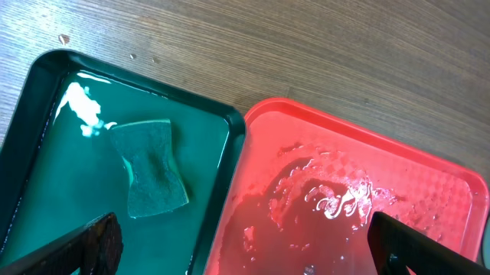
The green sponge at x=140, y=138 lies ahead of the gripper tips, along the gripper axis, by 15.2 centimeters.
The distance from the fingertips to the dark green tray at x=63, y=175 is 22.0 centimeters.
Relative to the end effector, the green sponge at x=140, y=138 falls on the left.
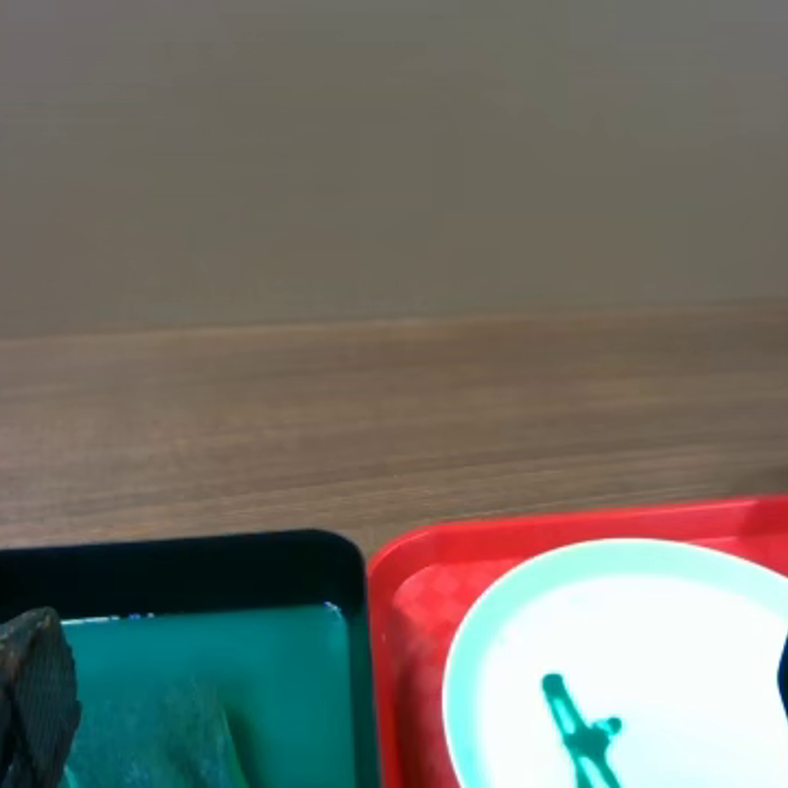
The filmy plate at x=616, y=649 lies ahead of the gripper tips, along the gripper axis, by 15.6 centimeters.
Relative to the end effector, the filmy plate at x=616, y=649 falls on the right.
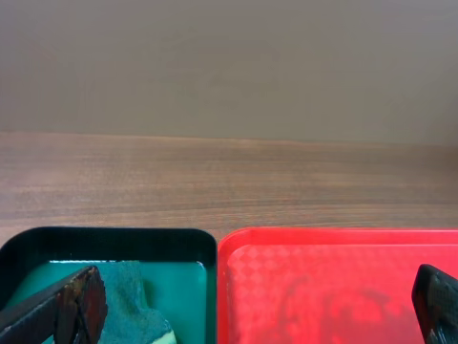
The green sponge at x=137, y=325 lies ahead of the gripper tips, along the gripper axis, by 8.1 centimeters.
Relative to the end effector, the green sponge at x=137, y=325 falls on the left.
